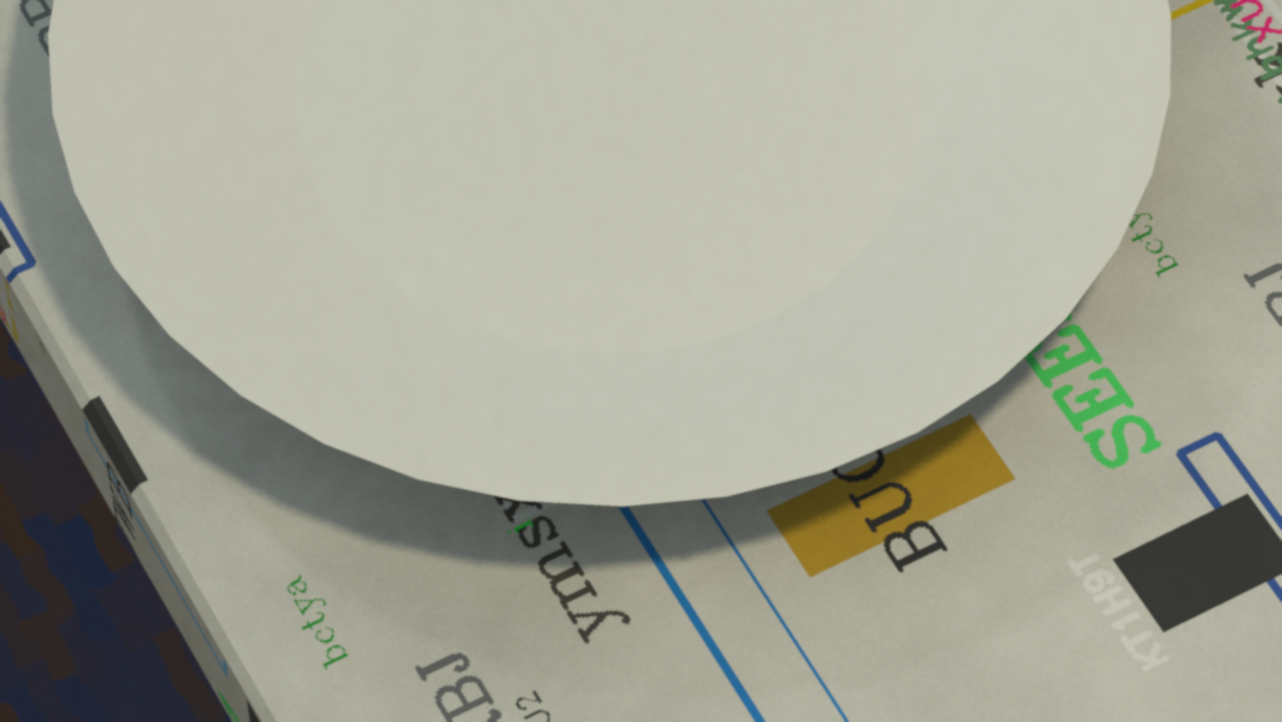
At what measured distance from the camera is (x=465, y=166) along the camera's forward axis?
948mm

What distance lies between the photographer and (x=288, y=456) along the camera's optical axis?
91.7 cm

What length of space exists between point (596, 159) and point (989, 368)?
9.7cm

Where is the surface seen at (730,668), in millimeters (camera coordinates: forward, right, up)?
(893, 16, -56)

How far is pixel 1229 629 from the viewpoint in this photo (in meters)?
0.897

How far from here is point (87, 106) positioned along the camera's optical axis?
93.2 cm

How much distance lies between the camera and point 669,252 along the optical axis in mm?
937

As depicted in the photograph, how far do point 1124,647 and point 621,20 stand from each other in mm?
167

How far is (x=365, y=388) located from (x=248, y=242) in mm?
44

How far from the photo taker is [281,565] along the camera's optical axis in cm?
90.4

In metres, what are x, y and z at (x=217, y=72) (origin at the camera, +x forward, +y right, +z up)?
(0.953, -0.082, 0.056)

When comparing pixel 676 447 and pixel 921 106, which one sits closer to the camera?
pixel 676 447

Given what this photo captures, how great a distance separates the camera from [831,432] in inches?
35.23

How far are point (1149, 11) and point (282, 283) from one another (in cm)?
17.5

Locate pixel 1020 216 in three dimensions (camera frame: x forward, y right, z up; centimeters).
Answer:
(92.9, 7.2, 2.7)

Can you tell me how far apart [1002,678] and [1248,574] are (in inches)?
2.02

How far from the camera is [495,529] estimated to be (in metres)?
0.909

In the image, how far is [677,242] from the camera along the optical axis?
0.939m

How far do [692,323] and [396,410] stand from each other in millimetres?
63
